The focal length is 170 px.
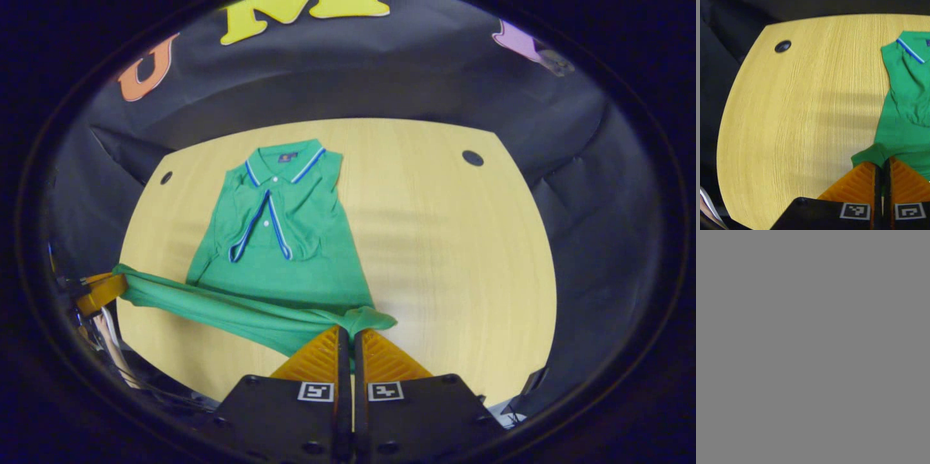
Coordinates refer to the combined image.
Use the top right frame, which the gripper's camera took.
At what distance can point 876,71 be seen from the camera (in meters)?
0.326

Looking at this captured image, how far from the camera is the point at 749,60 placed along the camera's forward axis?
0.490 m

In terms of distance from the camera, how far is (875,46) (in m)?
0.355

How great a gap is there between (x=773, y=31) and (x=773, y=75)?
9.41 inches

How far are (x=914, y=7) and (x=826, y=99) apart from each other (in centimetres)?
40.3

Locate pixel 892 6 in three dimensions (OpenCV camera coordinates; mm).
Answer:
(196, -361, 355)

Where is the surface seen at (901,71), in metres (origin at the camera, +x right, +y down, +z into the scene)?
(0.174, -0.102, 0.298)

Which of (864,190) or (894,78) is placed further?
(894,78)

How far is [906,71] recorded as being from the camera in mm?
293

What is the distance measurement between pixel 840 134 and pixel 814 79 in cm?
15.4

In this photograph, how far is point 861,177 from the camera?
11.3cm

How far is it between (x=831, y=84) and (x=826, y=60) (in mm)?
83

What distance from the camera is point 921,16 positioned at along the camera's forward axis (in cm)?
34.9

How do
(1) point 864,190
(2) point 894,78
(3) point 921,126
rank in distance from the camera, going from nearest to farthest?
(1) point 864,190 → (3) point 921,126 → (2) point 894,78

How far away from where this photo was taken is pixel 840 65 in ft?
1.193

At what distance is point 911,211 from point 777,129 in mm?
318

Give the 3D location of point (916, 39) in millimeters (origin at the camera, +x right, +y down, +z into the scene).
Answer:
(239, -216, 319)

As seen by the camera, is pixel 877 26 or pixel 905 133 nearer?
pixel 905 133

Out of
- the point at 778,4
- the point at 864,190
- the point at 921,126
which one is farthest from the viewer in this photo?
the point at 778,4

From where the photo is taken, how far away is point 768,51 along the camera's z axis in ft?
1.561

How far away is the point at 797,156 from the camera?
0.314m

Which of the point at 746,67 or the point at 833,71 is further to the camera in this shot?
the point at 746,67

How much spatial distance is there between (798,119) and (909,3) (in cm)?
46.6
